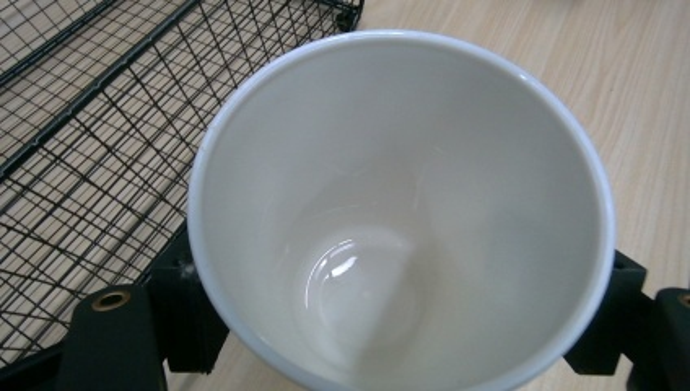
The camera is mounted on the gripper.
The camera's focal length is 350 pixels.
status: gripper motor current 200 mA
Query: In terms of depth, which comes first from the camera: the point at (433, 240) or the point at (77, 294)?
Result: The point at (433, 240) is nearer.
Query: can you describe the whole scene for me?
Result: a white cup fills the middle of the view, seen from above with its empty inside showing. black gripper fingers sit on either side of it, and a dark wire mesh basket or rack is at the left. everything is over a light surface with a wood grain.
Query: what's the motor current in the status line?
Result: 200 mA
Query: Which of the point at (482, 175) or the cup located at (399, 212) is the shorter distance from the camera?
Result: The point at (482, 175), by the look of it.
Query: Is the point at (91, 233) further away from the camera than the point at (445, 98)? True or false?
Result: true
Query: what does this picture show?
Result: an empty white cup seen from above between dark gripper fingers, with a black wire mesh basket beside it on a wood-look surface.
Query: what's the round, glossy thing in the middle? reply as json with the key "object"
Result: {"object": "cup"}
Query: Could you estimate how far the point at (539, 263) is from the camera?
Result: I'd say 2.5 in.
